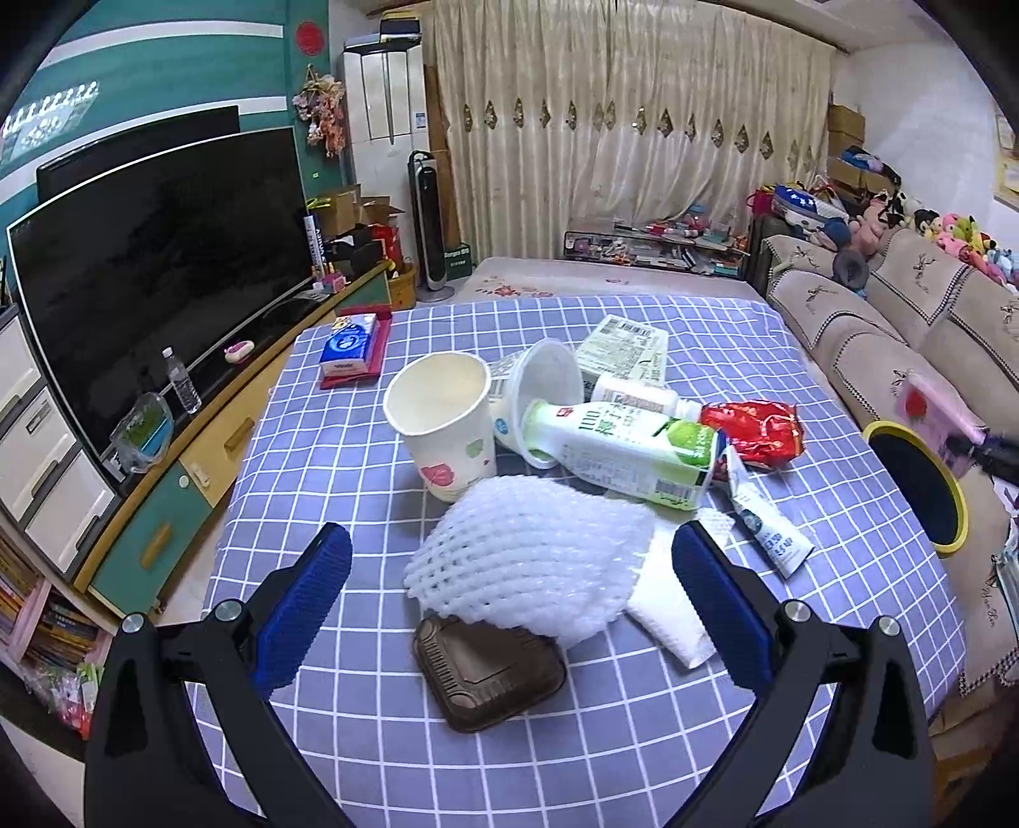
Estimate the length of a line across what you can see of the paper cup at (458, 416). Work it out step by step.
Physical size ≈ 5.2 cm
Opposite edges: (407, 447), (487, 400)
Size in the image = √((487 - 407)² + (447 - 400)²) = 93 px
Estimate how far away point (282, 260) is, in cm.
148.6
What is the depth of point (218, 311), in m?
1.204
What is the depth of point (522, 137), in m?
2.141
